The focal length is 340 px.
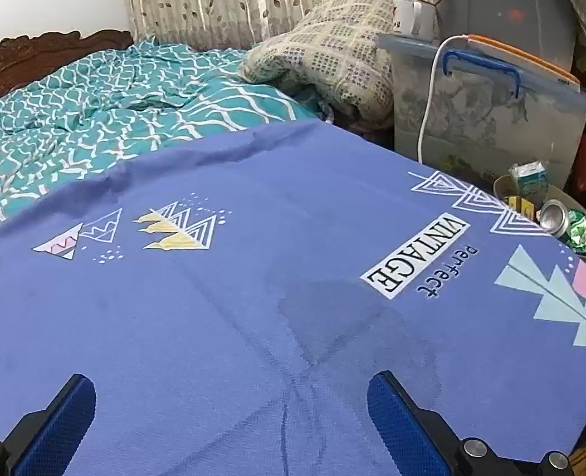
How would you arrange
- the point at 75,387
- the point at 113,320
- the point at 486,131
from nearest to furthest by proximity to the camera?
the point at 75,387 < the point at 113,320 < the point at 486,131

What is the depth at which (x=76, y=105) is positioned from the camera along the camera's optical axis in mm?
1315

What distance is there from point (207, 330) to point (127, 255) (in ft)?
0.51

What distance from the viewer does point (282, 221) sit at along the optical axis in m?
0.38

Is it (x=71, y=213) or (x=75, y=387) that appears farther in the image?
(x=71, y=213)

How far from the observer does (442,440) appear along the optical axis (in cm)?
7.0

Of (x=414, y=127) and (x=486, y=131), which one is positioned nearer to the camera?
(x=486, y=131)

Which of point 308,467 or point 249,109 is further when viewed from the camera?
point 249,109

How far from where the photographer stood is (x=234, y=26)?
1.52 metres

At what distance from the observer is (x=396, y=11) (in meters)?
0.56

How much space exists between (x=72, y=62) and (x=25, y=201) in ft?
5.83

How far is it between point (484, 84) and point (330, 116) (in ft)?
1.29

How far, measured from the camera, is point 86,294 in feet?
0.97

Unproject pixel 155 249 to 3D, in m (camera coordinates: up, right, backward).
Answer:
(-0.010, -0.150, -0.351)

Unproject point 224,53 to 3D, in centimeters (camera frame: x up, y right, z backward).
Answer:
(94.7, -30.0, -152.7)

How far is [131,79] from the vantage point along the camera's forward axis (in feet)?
4.84

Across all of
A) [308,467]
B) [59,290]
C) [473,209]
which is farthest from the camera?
[473,209]

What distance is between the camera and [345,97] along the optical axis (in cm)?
70.2

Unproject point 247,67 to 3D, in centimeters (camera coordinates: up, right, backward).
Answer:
(47.9, -10.8, -86.6)

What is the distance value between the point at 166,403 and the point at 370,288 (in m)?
0.19

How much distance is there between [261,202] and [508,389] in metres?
0.33

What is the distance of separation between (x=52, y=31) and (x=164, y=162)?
198.9cm

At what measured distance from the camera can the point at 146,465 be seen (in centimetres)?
16.2
